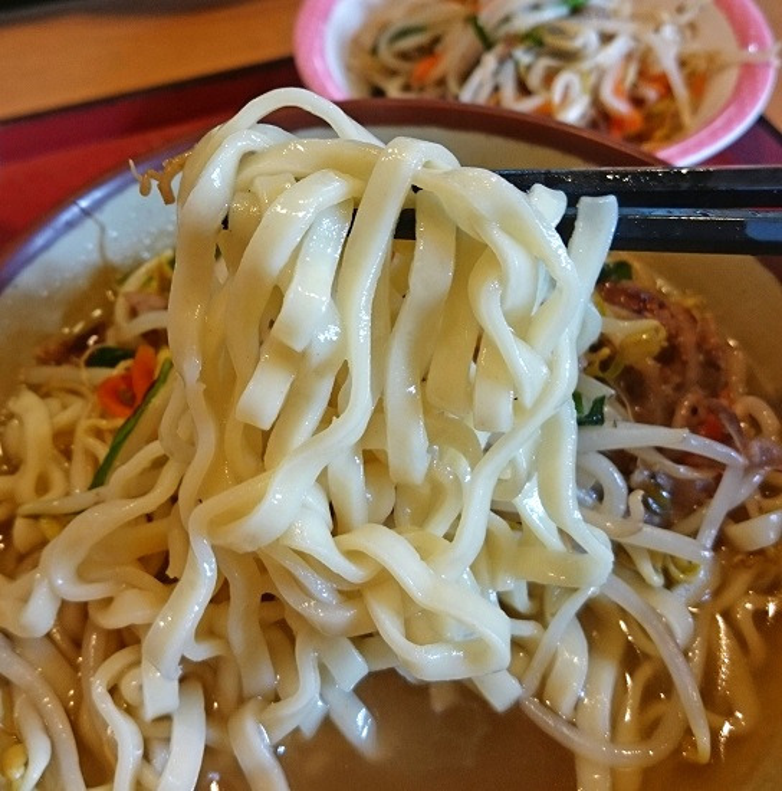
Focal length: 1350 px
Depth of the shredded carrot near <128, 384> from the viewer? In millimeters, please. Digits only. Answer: 327
